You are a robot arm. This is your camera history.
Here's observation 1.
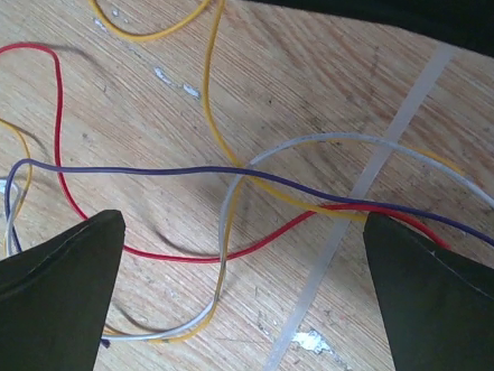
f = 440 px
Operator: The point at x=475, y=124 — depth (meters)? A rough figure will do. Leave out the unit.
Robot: 0.14
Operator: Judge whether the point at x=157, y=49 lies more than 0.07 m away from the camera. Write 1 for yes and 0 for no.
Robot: 1
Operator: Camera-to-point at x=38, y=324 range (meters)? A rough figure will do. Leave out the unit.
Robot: 0.09
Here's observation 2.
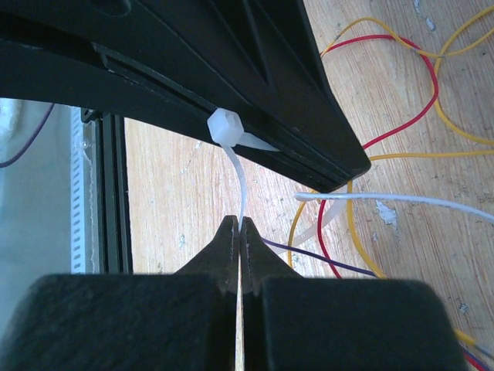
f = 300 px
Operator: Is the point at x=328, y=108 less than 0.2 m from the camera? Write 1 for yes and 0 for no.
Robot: 1
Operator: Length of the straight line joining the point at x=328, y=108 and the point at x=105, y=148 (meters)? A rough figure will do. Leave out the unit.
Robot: 0.34
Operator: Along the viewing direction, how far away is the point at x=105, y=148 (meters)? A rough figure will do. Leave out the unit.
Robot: 0.37
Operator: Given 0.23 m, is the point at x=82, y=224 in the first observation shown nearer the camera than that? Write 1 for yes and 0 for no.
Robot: 1
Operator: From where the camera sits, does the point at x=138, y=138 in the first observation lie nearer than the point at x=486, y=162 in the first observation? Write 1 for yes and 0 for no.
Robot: 0
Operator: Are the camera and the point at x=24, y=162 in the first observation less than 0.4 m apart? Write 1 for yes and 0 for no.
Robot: 1
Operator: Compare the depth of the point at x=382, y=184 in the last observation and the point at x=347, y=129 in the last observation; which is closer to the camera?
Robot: point at x=347, y=129 in the last observation
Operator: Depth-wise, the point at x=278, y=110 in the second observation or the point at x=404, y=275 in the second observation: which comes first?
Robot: point at x=278, y=110 in the second observation
